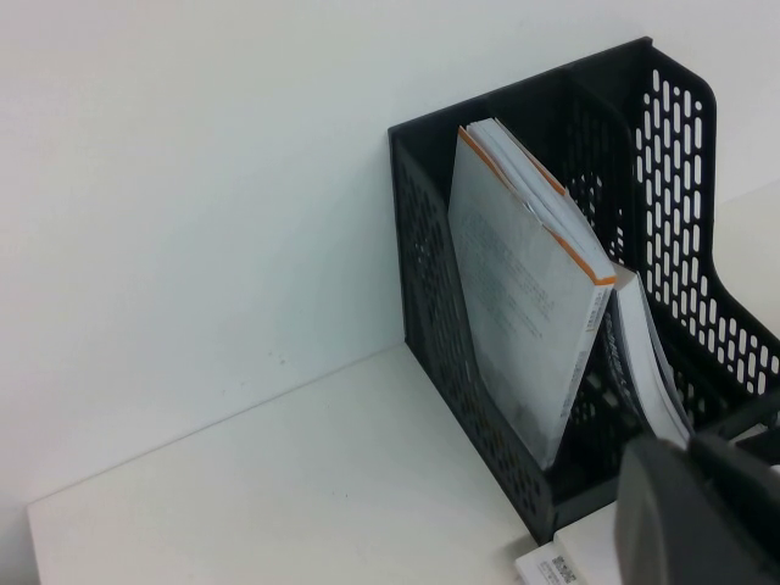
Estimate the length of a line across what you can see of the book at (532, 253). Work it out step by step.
True size ≈ 23.3 cm
Edge pixels: (508, 130), (566, 420)
Size in pixels = √((566 - 508)² + (420 - 130)²) = 296 px
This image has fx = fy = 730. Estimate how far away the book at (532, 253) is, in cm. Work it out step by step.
Distance from the camera = focal length × true size / size in pixels = 730 × 23.3 / 296 = 57.5 cm
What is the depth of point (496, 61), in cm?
59.8
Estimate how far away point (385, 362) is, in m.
0.77
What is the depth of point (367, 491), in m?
0.68
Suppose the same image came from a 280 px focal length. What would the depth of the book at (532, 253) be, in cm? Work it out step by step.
Distance from the camera = focal length × true size / size in pixels = 280 × 23.3 / 296 = 22.0 cm
